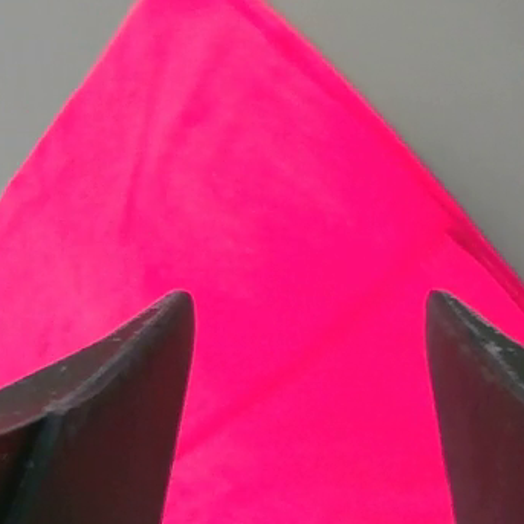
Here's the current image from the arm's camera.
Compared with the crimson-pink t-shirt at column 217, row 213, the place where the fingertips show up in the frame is lower.
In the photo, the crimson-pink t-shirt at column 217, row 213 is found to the left of the gripper.
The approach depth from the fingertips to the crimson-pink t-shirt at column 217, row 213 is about 13.6 cm.
